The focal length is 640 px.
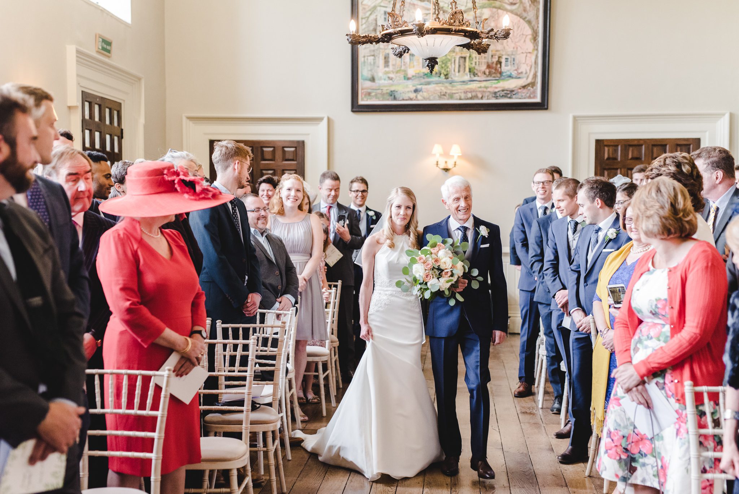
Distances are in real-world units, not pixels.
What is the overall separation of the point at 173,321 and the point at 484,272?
1886mm

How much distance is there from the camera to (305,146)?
841 centimetres

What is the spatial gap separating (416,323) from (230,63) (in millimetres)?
5711

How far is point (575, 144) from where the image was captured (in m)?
8.09

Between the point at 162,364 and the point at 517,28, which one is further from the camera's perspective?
the point at 517,28

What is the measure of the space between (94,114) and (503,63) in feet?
16.0

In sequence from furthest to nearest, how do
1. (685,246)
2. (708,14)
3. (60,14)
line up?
(708,14) > (60,14) > (685,246)

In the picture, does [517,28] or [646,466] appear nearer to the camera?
[646,466]

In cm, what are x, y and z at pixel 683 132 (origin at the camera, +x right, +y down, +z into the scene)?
(393, -143, 796)

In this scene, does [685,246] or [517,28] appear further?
[517,28]

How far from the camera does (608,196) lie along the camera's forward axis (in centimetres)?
379

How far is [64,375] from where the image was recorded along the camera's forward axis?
144cm

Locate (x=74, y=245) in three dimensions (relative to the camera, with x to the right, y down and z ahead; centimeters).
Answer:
(-87, 0, 189)

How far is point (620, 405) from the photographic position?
8.23ft

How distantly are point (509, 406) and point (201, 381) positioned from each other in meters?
3.25

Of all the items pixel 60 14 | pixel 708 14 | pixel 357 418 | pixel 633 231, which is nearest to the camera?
pixel 633 231

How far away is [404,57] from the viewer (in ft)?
26.9

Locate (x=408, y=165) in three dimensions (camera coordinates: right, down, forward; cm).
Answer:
(51, -106, 828)

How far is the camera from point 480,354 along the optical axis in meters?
3.62

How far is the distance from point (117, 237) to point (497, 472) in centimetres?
259

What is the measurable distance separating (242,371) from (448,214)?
5433 millimetres

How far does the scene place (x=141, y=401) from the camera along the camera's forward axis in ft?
8.07

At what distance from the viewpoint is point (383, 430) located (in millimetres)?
3660
